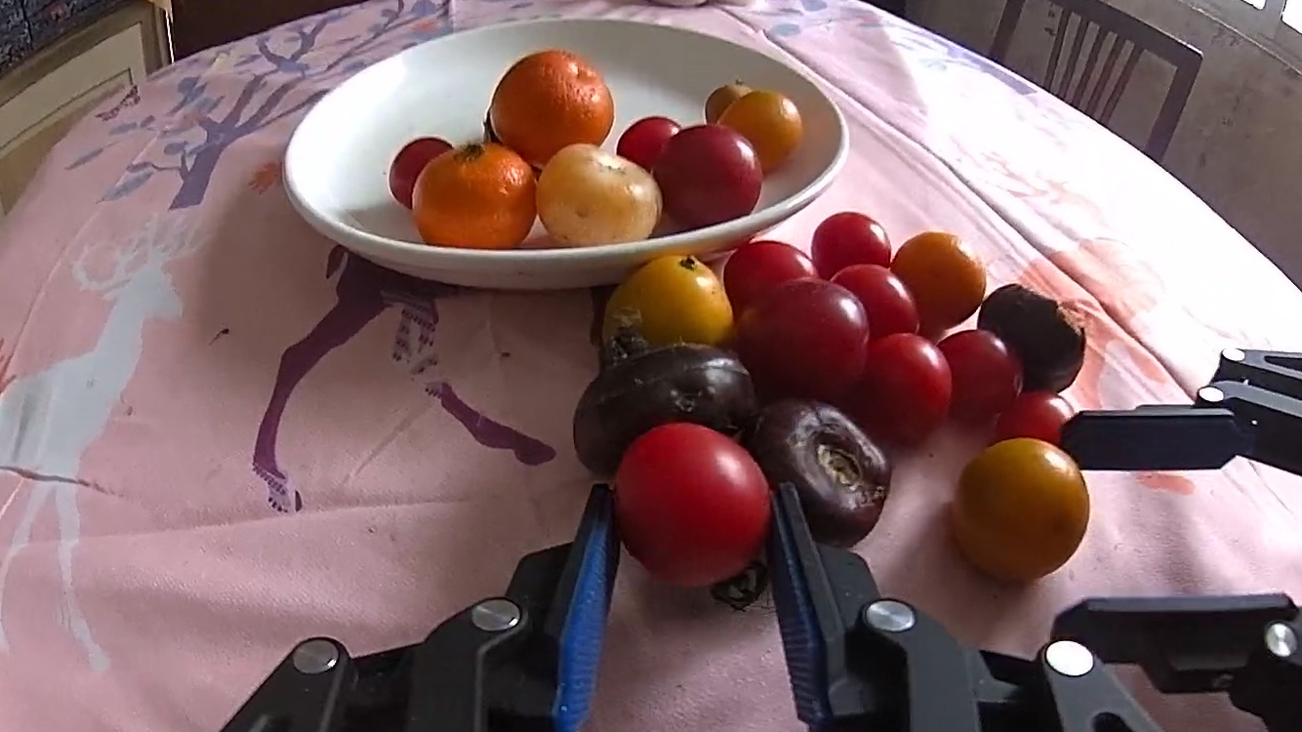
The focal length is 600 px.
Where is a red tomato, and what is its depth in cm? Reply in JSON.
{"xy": [692, 502], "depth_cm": 10.7}
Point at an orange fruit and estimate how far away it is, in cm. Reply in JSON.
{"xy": [1019, 509], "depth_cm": 12.3}
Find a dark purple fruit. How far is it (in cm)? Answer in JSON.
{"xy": [822, 461], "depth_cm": 13.9}
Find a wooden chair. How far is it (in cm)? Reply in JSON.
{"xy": [1100, 56], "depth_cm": 72.1}
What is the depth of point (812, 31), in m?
0.475
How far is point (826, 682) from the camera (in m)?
0.071
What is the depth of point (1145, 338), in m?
0.215
